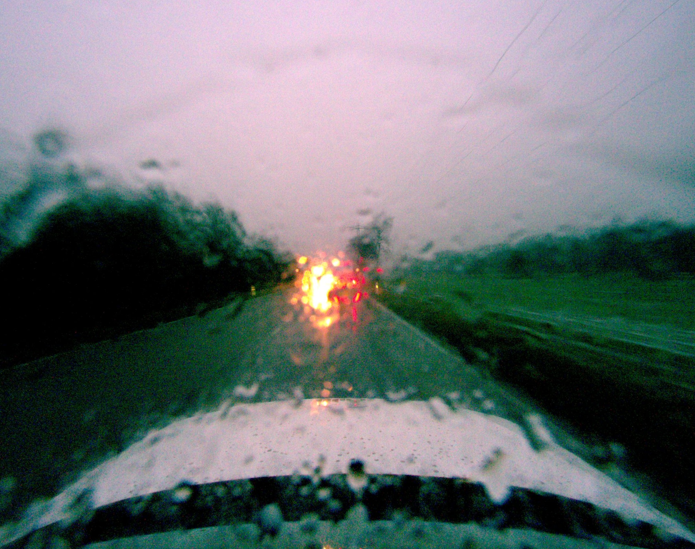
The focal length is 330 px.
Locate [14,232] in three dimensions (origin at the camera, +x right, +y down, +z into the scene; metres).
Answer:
(-12.52, -1.55, 11.87)

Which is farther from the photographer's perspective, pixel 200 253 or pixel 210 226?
pixel 210 226

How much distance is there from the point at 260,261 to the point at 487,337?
38950 mm

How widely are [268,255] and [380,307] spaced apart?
24.2m

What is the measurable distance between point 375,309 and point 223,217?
27.0m

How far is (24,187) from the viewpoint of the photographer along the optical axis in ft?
40.0

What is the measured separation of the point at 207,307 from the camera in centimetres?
1509

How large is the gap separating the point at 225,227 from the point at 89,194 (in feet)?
69.6

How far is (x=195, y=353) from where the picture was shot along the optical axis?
655 centimetres

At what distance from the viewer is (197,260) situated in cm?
2415

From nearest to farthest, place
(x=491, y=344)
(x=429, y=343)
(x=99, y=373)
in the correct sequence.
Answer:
(x=99, y=373), (x=491, y=344), (x=429, y=343)

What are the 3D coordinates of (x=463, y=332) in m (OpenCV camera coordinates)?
(2.90, 1.43, 8.44)

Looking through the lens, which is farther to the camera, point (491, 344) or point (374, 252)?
point (374, 252)

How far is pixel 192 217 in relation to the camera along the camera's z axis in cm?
2365

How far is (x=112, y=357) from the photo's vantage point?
6.09m

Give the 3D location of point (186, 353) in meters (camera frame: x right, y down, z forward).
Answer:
(-3.23, 1.57, 6.49)

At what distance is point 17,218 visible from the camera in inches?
489

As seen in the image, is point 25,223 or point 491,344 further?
point 25,223

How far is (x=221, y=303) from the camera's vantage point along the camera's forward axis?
17.4m

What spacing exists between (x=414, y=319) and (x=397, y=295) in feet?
27.8

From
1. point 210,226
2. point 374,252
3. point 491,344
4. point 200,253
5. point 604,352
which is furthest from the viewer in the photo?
point 374,252

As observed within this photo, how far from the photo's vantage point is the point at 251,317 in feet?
40.3

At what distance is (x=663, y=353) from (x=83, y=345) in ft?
52.4
